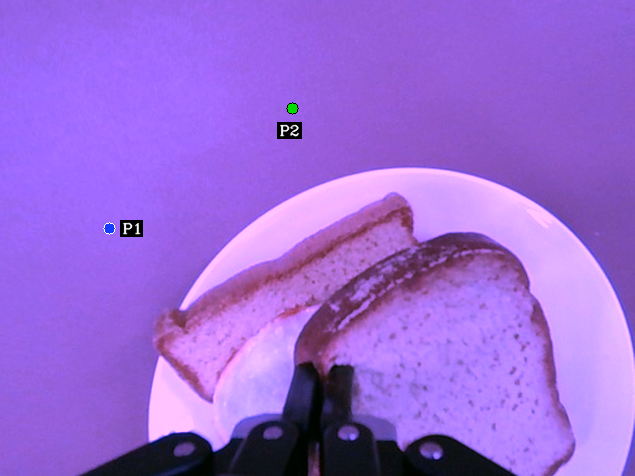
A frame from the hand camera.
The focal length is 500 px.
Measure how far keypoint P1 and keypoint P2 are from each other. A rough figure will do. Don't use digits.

ten centimetres

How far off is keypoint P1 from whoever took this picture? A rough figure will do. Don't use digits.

twenty-five centimetres

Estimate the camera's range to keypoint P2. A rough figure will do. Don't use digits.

twenty-four centimetres

